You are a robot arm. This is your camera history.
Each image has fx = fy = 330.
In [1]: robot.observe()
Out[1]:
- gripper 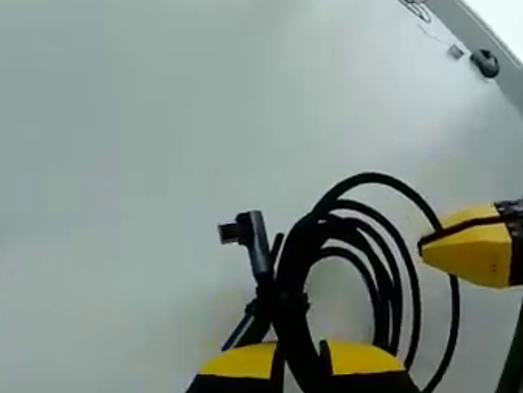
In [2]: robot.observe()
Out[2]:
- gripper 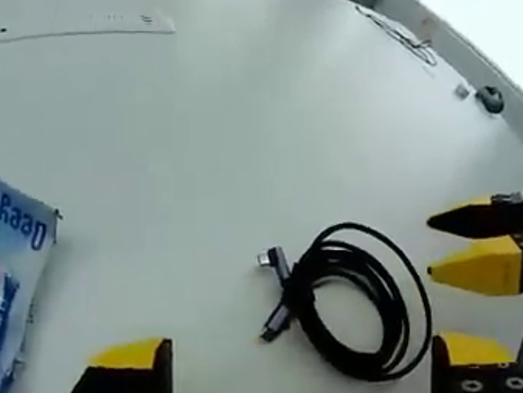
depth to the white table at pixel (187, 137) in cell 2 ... 27 centimeters
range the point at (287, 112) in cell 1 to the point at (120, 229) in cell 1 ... 17 centimeters
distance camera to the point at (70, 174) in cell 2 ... 20 centimeters
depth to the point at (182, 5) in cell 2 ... 46 centimeters
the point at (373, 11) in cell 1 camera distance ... 63 centimeters
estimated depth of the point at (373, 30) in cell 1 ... 53 centimeters
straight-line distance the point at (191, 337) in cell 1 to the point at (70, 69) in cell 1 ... 19 centimeters
